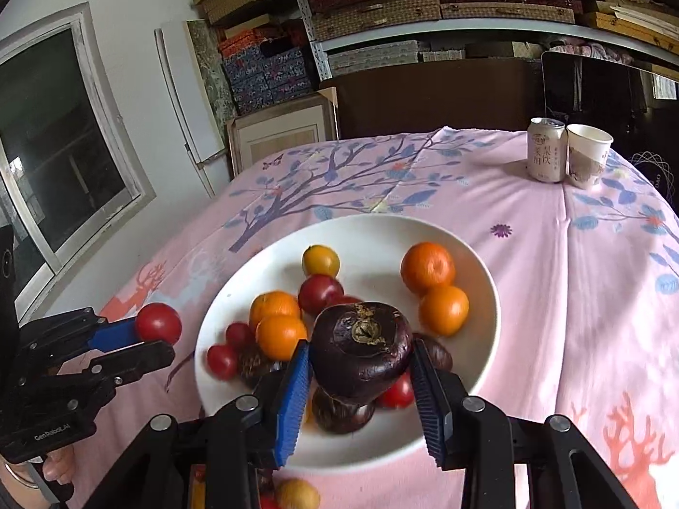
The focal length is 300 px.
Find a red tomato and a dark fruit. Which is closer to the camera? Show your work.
Red tomato: pixel (157, 322), depth ≈ 14.6 cm
Dark fruit: pixel (360, 343), depth ≈ 11.3 cm
Depths: 11.3 < 14.6
Closer: dark fruit
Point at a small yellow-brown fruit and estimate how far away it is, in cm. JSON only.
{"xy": [296, 496], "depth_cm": 13.9}
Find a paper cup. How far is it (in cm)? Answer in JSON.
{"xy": [589, 143], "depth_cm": 28.6}
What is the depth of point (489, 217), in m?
0.334
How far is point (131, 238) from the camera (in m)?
1.029
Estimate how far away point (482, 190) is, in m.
0.385
